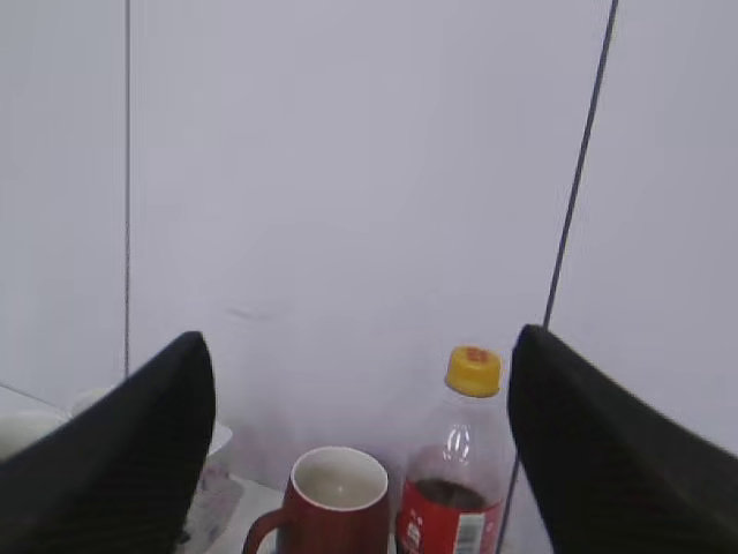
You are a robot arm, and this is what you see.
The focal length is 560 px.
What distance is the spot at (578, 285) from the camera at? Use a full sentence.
Looking through the camera, the spot at (578, 285) is about 41 cm away.
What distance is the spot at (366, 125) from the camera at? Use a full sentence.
Looking through the camera, the spot at (366, 125) is about 45 cm away.
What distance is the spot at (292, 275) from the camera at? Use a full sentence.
Looking through the camera, the spot at (292, 275) is about 50 cm away.
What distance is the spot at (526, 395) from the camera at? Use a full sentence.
Looking through the camera, the spot at (526, 395) is about 11 cm away.
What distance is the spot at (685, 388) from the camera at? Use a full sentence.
Looking through the camera, the spot at (685, 388) is about 39 cm away.
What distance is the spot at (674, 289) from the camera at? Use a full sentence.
Looking through the camera, the spot at (674, 289) is about 38 cm away.
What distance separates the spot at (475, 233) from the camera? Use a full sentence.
The distance from the camera to the spot at (475, 233) comes out to 43 cm.
